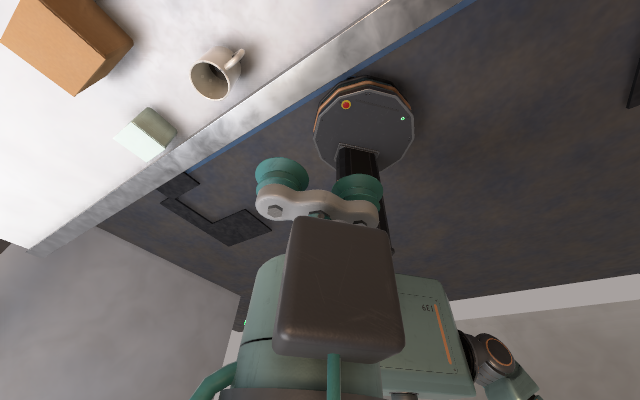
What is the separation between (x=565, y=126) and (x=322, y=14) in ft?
6.134

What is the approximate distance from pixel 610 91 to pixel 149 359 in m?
4.344

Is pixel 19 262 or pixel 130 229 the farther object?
pixel 130 229

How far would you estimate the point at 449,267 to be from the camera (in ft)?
9.625

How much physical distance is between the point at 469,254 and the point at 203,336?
11.179ft

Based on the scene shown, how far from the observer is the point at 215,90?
0.542 metres

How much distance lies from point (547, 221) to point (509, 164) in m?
0.937

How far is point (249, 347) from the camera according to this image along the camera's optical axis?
0.079 metres

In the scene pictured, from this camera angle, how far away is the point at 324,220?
0.254 ft

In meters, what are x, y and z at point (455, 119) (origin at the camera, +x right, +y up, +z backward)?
(0.849, 0.504, -1.545)

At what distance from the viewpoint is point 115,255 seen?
2690mm

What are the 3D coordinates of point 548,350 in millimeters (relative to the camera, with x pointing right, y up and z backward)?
(3251, -2141, -3508)

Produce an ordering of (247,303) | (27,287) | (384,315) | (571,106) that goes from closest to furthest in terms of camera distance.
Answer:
(384,315) < (571,106) < (27,287) < (247,303)

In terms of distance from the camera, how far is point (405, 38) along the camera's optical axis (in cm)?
123.3

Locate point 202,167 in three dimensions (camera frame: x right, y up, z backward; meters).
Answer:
(-0.925, 0.256, -1.940)

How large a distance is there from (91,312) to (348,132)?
295.2cm

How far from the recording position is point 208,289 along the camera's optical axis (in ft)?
11.449

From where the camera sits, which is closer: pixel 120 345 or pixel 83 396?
pixel 83 396

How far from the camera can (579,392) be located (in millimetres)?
3148

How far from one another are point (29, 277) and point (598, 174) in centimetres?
462.8

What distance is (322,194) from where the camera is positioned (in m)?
0.132

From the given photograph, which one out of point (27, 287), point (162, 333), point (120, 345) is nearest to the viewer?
point (27, 287)

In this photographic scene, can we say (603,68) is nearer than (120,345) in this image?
Yes
